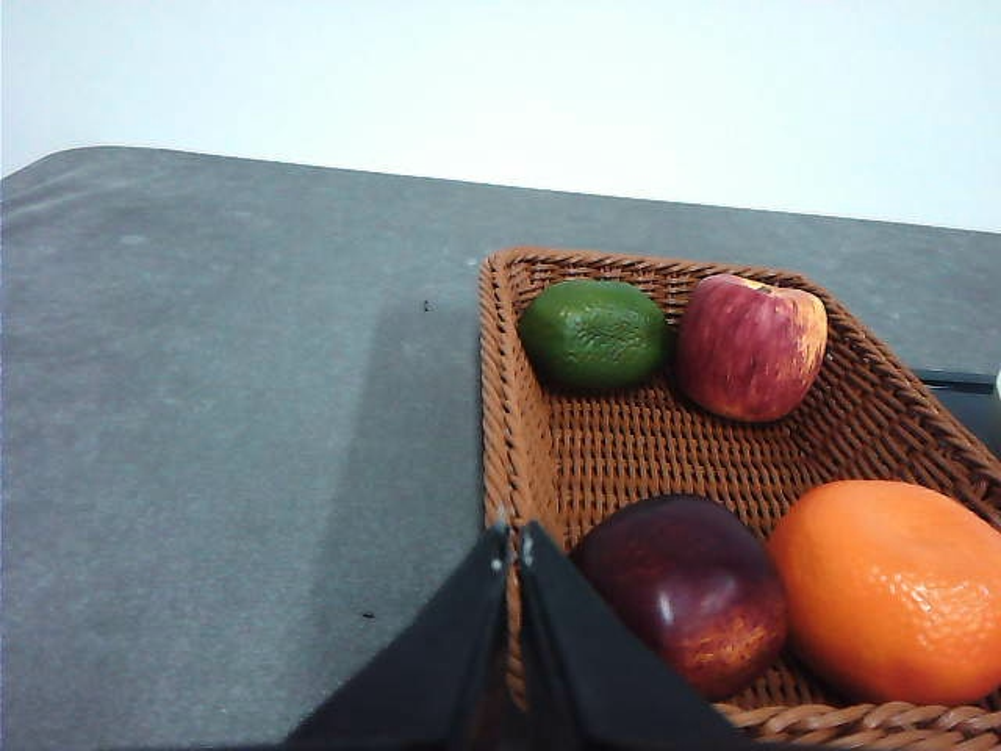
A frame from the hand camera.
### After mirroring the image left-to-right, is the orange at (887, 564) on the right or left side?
left

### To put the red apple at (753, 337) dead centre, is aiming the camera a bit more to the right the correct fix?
yes

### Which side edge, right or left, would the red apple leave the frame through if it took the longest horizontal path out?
left

